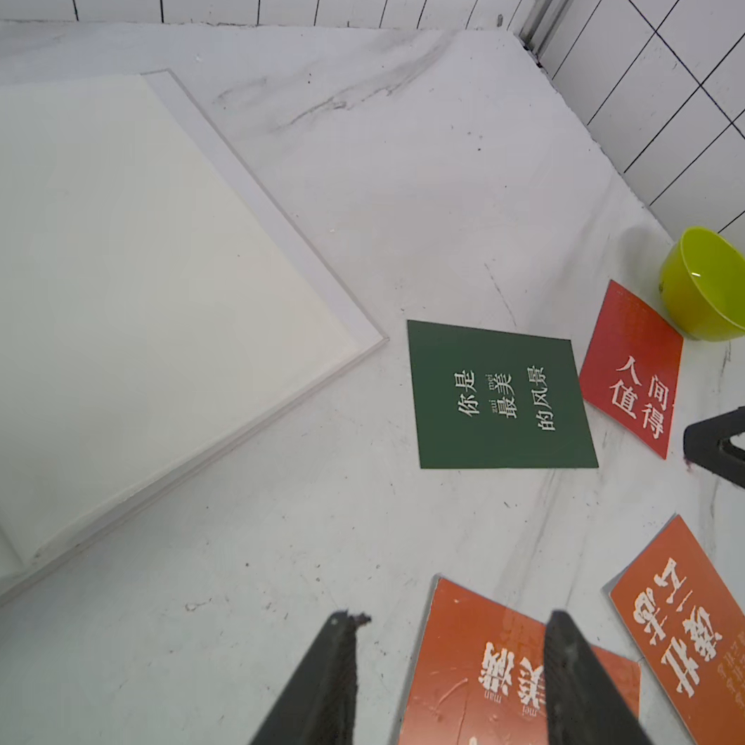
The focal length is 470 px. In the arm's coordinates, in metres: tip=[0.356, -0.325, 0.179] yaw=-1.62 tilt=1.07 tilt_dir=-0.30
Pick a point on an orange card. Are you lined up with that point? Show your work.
Orange card: at (728, 689)
Spot straight below the gripper: (295, 655)
Offset right in the picture ≈ 0.281 m
Offset up in the picture ≈ -0.015 m
Picture right, in the arm's axes = (cos(yaw), sin(yaw)) = (cos(-1.62), sin(-1.62)) = (-0.049, -0.999)
Picture up, in the arm's axes = (-sin(yaw), cos(yaw)) = (0.999, -0.049)
Move = offset right × picture right + offset up × picture up = 0.281 × (-0.049, -0.999) + (-0.015) × (0.999, -0.049) = (-0.029, -0.280) m
Goal = tip + move = (0.356, -0.325) + (-0.029, -0.280) = (0.327, -0.605) m
Length of the move = √((-0.029)² + (-0.280)²) = 0.281 m
Lined up (within 0.02 m)? 0.281 ≥ 0.02, so no
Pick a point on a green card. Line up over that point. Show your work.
Green card: at (498, 402)
Spot straight below the gripper: (295, 655)
Offset right in the picture ≈ 0.117 m
Offset up in the picture ≈ 0.146 m
Picture right, in the arm's axes = (cos(yaw), sin(yaw)) = (cos(-1.62), sin(-1.62)) = (-0.049, -0.999)
Picture up, in the arm's axes = (-sin(yaw), cos(yaw)) = (0.999, -0.049)
Move = offset right × picture right + offset up × picture up = 0.117 × (-0.049, -0.999) + 0.146 × (0.999, -0.049) = (0.140, -0.124) m
Goal = tip + move = (0.356, -0.325) + (0.140, -0.124) = (0.496, -0.449) m
Length of the move = √(0.140² + (-0.124)²) = 0.187 m
Lined up to begin with (within 0.02 m)? 0.187 ≥ 0.02, so no
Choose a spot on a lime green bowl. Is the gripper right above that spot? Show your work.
Lime green bowl: at (714, 317)
Spot straight below the gripper: (295, 655)
Offset right in the picture ≈ 0.317 m
Offset up in the picture ≈ 0.246 m
Picture right, in the arm's axes = (cos(yaw), sin(yaw)) = (cos(-1.62), sin(-1.62)) = (-0.049, -0.999)
Picture up, in the arm's axes = (-sin(yaw), cos(yaw)) = (0.999, -0.049)
Move = offset right × picture right + offset up × picture up = 0.317 × (-0.049, -0.999) + 0.246 × (0.999, -0.049) = (0.230, -0.329) m
Goal = tip + move = (0.356, -0.325) + (0.230, -0.329) = (0.586, -0.654) m
Length of the move = √(0.230² + (-0.329)²) = 0.401 m
Lined up (within 0.02 m)? 0.401 ≥ 0.02, so no
